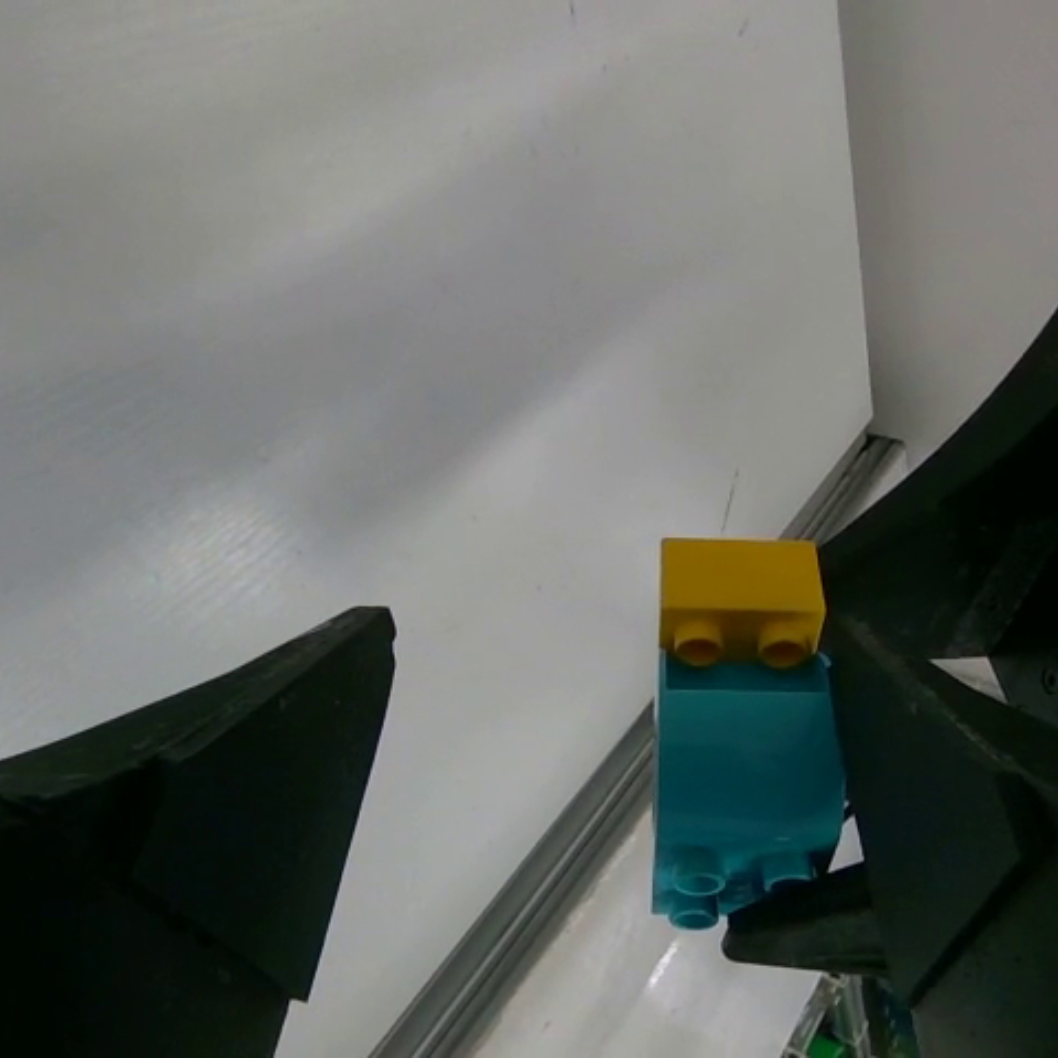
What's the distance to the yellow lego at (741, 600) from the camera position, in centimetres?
About 16.5 cm

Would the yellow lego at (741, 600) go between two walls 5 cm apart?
Yes

